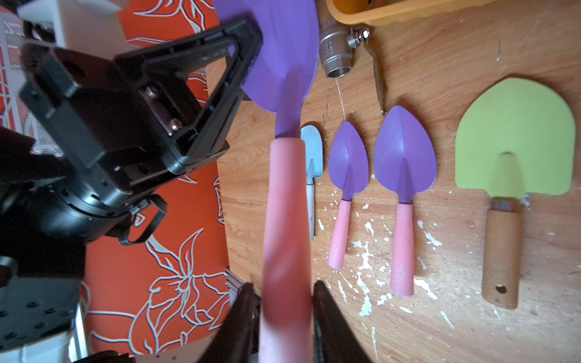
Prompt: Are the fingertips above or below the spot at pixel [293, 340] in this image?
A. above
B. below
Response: A.

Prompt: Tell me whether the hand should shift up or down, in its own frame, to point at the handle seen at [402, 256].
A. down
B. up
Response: A.

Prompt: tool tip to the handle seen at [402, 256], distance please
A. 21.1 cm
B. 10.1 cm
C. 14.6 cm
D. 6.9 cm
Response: A.

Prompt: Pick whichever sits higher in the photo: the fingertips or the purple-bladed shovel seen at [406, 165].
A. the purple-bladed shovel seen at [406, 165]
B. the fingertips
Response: A.

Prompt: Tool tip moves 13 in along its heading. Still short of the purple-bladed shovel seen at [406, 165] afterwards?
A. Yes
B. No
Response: B.

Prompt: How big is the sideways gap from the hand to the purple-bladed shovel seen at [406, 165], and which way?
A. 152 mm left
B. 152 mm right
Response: B.

